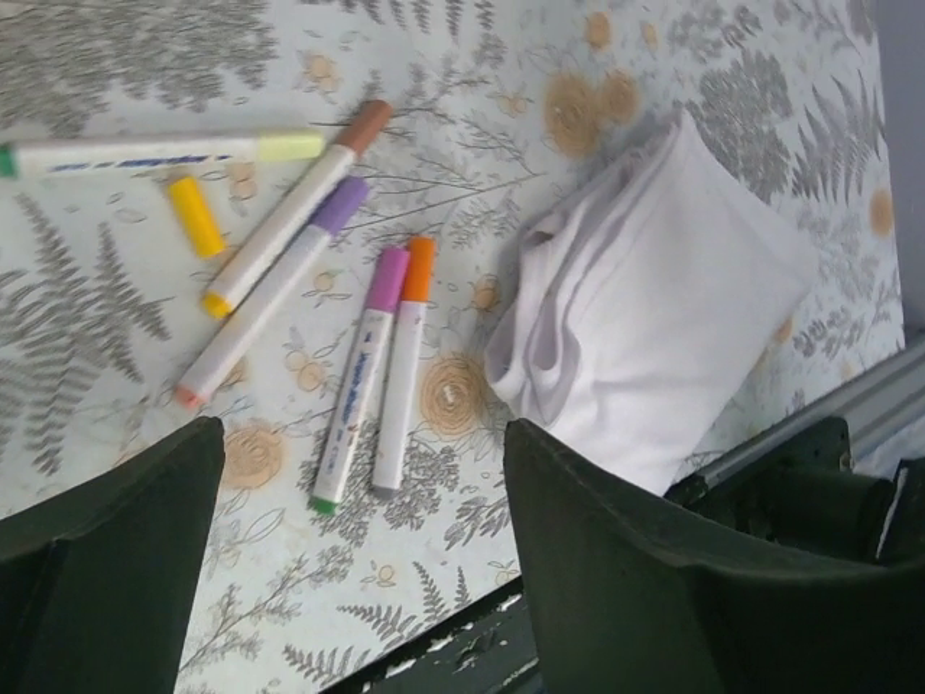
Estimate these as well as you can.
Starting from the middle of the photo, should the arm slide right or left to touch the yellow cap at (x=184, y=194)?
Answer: Left.
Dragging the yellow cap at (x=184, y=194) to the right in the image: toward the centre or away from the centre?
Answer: Toward the centre.
